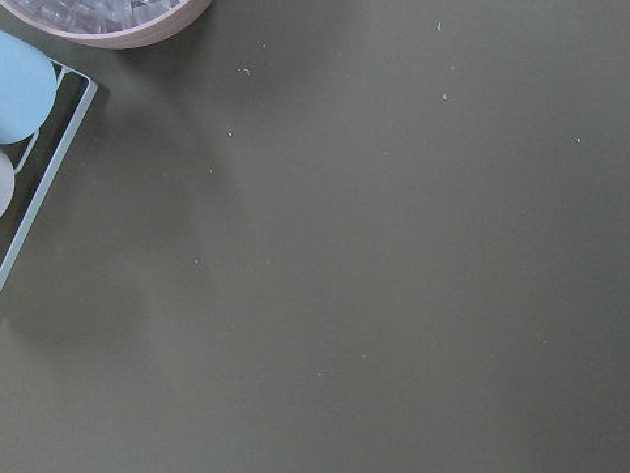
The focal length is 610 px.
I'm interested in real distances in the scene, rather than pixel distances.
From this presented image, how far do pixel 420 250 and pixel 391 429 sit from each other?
0.484 feet

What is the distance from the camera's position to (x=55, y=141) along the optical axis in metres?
0.52

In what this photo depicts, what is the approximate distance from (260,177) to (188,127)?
7.4 centimetres

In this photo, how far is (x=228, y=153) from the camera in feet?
1.68

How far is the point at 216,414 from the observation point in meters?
0.50

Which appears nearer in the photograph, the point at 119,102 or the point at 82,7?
the point at 82,7

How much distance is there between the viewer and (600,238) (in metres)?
0.49

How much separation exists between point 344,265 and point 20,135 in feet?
0.85

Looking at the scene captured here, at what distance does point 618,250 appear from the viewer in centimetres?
48.8

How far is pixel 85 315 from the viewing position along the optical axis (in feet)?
1.67

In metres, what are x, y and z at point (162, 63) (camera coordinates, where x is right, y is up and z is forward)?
(-0.129, 0.147, 0.521)

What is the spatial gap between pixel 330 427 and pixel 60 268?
26.2 cm

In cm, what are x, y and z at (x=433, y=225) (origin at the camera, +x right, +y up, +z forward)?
(9.7, 0.9, 49.8)

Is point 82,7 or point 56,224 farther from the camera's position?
point 56,224

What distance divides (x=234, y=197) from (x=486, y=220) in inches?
8.21

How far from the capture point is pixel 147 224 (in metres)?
0.51

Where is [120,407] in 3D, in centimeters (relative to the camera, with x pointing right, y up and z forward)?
(-16.1, -14.2, 50.3)

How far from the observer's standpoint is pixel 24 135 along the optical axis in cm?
43.1

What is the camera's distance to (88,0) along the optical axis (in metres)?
0.47

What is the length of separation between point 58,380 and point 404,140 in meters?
0.35
